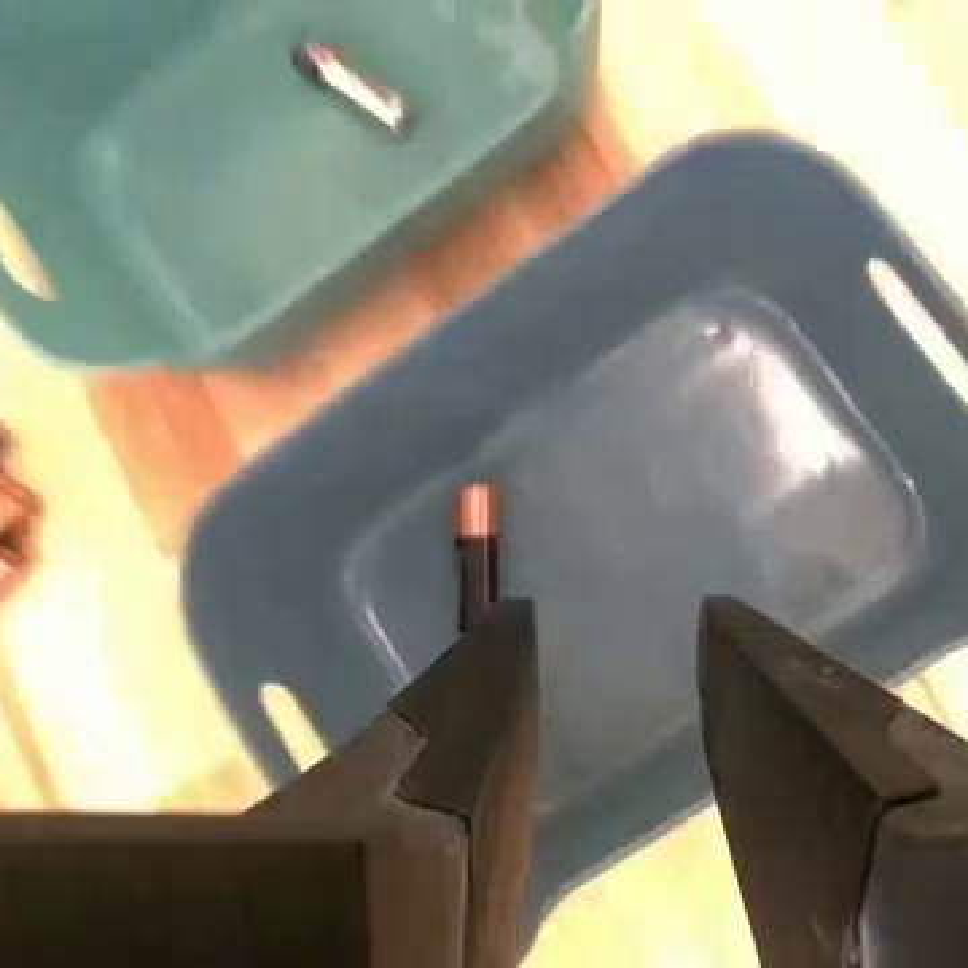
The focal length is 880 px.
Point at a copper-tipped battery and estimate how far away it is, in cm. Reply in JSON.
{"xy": [315, 57], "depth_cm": 30.5}
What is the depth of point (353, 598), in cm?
30.0
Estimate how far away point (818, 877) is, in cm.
6.9
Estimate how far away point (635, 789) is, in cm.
26.6
